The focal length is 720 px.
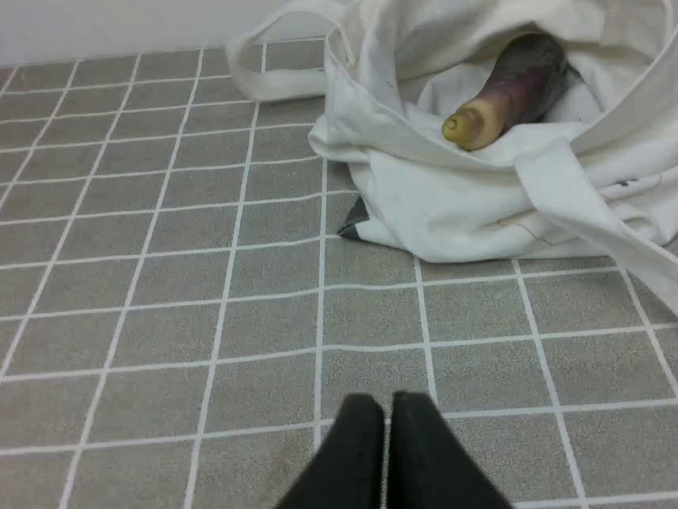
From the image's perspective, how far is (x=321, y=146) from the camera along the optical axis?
40.3cm

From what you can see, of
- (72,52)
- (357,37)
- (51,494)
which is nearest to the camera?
(51,494)

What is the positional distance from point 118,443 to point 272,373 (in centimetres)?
6.7

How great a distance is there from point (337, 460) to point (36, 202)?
0.379 meters

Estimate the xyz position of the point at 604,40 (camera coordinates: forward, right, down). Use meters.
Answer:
(0.416, 0.154, -0.125)

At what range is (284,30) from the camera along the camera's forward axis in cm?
55.1

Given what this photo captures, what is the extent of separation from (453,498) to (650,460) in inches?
8.21

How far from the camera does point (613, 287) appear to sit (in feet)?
1.064

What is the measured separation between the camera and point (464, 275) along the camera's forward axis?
0.341 metres

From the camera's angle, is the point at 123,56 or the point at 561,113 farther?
the point at 123,56

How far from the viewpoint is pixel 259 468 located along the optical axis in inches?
10.78

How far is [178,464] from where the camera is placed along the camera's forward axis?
10.98 inches

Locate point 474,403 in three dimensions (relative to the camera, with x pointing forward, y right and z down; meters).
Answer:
(0.285, 0.054, 0.060)

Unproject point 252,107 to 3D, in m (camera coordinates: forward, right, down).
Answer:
(0.483, -0.057, -0.098)

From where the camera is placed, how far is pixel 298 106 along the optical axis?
0.477 m

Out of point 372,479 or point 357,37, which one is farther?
point 357,37

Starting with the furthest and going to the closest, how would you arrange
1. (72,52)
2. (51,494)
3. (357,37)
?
1. (72,52)
2. (357,37)
3. (51,494)

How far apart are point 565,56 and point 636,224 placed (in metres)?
0.156

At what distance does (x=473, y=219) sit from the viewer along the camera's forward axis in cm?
33.6

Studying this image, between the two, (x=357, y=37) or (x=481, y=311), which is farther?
(x=357, y=37)

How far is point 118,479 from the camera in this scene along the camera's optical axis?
0.278 meters

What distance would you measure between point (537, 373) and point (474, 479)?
21.8 centimetres

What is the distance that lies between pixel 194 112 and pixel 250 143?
0.061 metres
